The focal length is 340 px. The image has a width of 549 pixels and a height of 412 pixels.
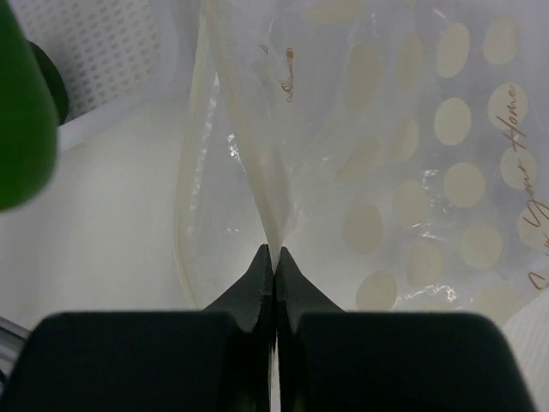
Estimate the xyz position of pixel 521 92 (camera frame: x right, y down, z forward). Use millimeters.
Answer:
(187, -90, 255)

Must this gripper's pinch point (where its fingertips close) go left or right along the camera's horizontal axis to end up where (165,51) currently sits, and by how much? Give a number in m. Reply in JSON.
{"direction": "left", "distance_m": 0.074}

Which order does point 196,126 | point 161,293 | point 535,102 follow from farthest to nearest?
point 161,293
point 196,126
point 535,102

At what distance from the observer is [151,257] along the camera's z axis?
369 mm

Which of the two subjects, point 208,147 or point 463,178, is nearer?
point 463,178

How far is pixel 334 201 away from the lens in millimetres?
320

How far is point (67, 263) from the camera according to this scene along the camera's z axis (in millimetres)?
406

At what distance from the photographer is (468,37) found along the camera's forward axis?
26.0 centimetres

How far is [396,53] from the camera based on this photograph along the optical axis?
0.909ft

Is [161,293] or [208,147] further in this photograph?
[161,293]

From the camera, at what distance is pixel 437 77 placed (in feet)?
0.890

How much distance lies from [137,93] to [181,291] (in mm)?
213

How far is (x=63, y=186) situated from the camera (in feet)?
1.284

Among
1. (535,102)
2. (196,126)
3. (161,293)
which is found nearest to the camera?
(535,102)

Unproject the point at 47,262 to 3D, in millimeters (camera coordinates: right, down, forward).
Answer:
(-288, 66, 415)

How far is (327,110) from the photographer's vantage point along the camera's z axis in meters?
0.307

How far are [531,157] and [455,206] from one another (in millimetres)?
65

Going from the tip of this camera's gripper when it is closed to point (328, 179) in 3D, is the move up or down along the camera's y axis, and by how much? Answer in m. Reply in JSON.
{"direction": "up", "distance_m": 0.048}

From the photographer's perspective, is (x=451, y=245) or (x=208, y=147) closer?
(x=451, y=245)

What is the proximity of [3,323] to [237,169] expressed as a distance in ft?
1.344

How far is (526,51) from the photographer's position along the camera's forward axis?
250 millimetres

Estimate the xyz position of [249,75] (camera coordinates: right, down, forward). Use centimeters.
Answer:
(-2.7, -12.7, 31.7)

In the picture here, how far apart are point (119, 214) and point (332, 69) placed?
0.270 meters

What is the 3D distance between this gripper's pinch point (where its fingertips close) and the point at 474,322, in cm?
11.8

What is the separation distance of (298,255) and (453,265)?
0.136m

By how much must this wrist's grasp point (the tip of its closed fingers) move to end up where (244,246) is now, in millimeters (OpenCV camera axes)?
(-31, 17, 183)

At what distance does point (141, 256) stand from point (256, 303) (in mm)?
325
